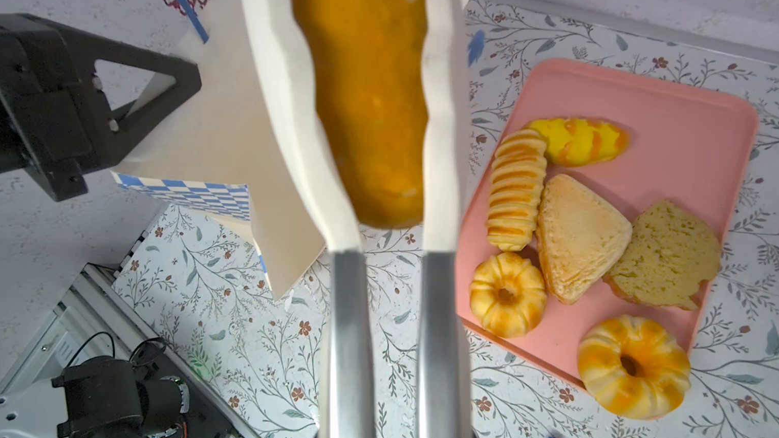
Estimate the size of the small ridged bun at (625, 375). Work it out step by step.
Real size ≈ 8.9 cm
Edge pixels: (598, 402), (669, 334)
Apparent size = √((669 - 598)² + (402 - 334)²) = 98 px
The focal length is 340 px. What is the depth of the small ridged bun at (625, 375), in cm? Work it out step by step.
Distance = focal length · real size / apparent size = 340 · 8.9 / 98 = 30.9 cm
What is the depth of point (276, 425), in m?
0.439
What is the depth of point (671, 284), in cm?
35.8
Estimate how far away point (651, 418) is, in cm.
31.9
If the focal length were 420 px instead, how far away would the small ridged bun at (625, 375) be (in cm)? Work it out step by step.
Distance = focal length · real size / apparent size = 420 · 8.9 / 98 = 38.1 cm
